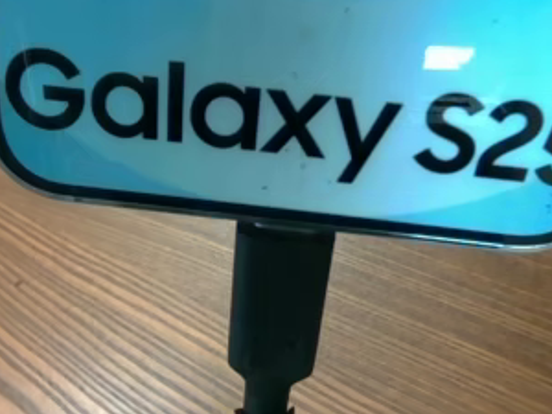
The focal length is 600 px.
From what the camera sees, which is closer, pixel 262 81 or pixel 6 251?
pixel 262 81

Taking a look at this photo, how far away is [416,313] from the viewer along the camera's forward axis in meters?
0.306

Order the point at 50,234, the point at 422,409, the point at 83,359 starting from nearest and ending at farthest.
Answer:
the point at 422,409 → the point at 83,359 → the point at 50,234

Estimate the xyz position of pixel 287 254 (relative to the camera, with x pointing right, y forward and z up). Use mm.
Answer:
(2, 78, -6)

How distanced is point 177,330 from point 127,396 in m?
0.056

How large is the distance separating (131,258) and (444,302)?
0.201 metres

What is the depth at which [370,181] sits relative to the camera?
0.064 meters

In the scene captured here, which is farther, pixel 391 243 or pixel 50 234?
pixel 50 234

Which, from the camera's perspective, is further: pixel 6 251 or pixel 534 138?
pixel 6 251

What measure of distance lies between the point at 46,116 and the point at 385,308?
0.888 ft

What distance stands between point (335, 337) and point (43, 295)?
22.0cm

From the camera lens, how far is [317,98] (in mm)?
60

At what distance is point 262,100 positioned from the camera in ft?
0.200

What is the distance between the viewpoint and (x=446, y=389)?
0.293 m

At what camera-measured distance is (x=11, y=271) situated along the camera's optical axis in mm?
436

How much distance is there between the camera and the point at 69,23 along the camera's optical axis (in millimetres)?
59

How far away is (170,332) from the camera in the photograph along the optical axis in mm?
368

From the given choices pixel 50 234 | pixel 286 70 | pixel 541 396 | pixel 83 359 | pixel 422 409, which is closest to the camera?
pixel 286 70

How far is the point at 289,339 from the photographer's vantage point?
82 millimetres

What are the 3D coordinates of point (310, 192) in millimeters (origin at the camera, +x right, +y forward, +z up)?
(4, 65, 2)

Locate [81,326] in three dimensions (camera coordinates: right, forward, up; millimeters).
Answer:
(-132, 399, -81)

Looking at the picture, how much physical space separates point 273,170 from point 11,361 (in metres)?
0.421
